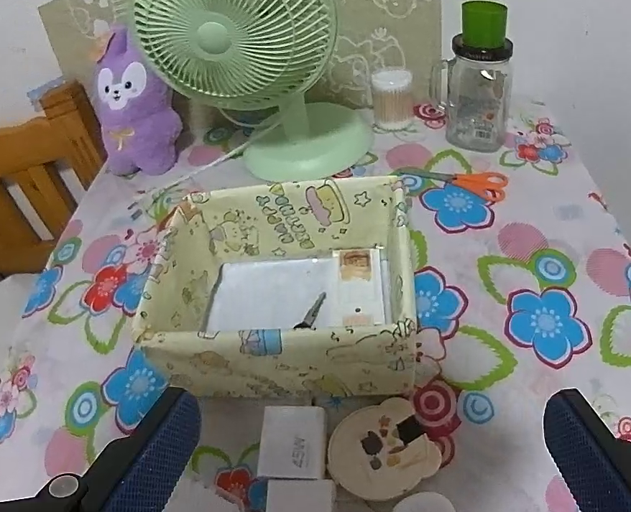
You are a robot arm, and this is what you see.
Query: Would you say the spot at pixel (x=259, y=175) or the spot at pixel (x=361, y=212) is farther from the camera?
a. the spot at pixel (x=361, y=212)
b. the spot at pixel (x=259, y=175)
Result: b.
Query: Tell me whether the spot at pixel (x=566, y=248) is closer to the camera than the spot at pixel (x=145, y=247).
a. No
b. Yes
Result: b.
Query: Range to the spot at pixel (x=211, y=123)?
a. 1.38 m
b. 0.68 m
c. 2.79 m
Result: b.
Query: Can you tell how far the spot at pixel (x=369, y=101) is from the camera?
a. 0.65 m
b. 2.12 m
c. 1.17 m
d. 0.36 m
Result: a.
